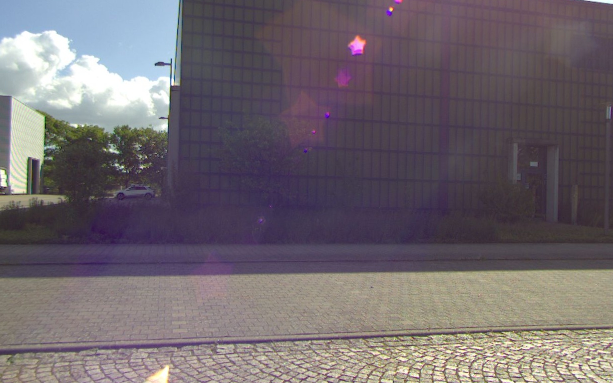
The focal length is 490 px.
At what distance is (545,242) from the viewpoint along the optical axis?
12.8 m

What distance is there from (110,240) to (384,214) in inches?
281

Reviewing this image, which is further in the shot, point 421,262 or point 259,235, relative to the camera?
point 259,235

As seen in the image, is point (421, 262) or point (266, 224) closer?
point (421, 262)

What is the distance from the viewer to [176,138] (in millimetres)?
18758

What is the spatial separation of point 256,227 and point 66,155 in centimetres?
557

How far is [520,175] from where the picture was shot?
23260 millimetres

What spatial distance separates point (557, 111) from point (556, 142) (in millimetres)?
1383

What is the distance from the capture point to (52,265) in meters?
7.45

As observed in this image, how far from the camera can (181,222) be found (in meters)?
12.1

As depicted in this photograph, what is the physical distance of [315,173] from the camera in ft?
67.0

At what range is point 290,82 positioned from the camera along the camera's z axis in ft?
65.8

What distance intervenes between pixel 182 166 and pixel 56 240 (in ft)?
18.6

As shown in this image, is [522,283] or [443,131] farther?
[443,131]

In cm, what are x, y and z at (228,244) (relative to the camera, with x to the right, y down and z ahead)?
(-170, 109, 1062)

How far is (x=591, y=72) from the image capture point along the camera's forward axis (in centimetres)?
2427

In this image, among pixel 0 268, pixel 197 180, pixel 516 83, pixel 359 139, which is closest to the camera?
pixel 0 268

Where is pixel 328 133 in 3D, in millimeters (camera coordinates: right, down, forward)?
(896, -2320, 20512)

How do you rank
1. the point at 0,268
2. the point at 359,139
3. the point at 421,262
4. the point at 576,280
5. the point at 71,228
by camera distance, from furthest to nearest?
the point at 359,139 > the point at 71,228 > the point at 421,262 > the point at 576,280 > the point at 0,268

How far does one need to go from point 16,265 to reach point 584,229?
1524 cm

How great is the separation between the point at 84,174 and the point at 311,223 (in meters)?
6.31

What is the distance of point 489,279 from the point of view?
25.8 feet

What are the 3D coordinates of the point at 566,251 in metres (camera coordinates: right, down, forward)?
(5.78, 1.28, 11.34)
